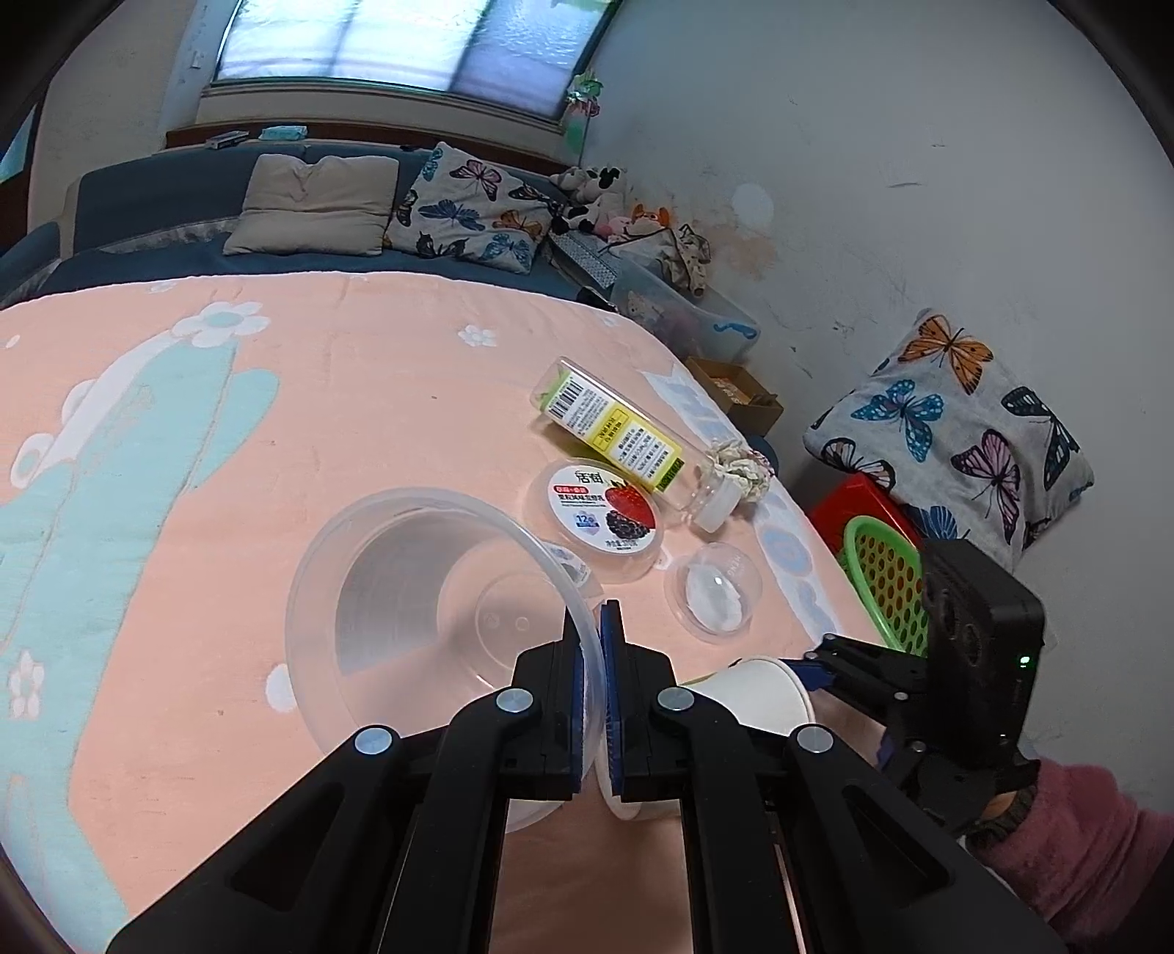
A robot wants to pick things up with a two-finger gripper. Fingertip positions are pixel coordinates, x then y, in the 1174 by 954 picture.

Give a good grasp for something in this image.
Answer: [[674, 489], [732, 534]]

